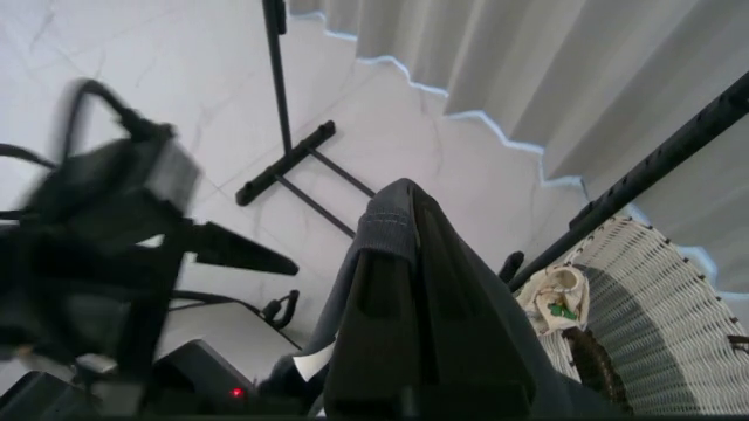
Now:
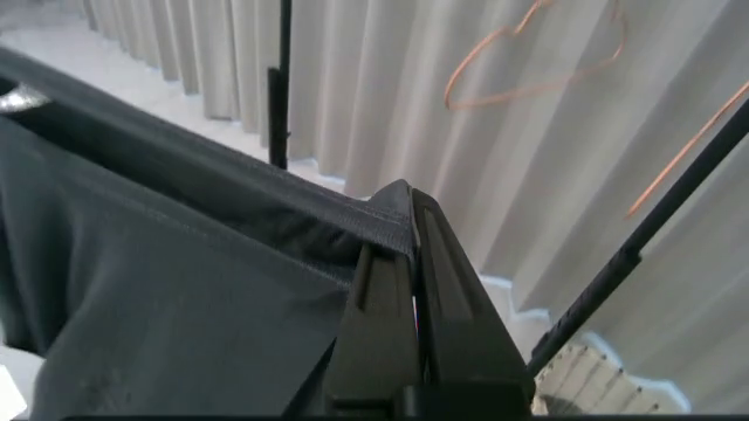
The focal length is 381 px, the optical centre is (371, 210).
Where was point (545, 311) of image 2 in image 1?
[578, 178]
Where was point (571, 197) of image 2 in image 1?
[632, 43]
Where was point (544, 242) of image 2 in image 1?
[588, 102]
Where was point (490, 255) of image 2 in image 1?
[523, 119]
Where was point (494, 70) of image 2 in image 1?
out of view
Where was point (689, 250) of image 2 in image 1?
out of view
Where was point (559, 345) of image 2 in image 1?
[607, 216]
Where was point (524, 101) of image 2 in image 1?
out of view
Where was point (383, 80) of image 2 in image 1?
out of view
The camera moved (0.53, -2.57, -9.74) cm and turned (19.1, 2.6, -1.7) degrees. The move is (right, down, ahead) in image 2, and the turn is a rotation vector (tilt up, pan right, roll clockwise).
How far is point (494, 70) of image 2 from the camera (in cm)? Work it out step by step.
Match in image 1: out of view, so can't triangulate
Depth by eye: about 109.8 cm
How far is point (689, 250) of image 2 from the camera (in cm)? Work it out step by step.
Match in image 1: out of view, so can't triangulate
Depth by eye: about 95.3 cm
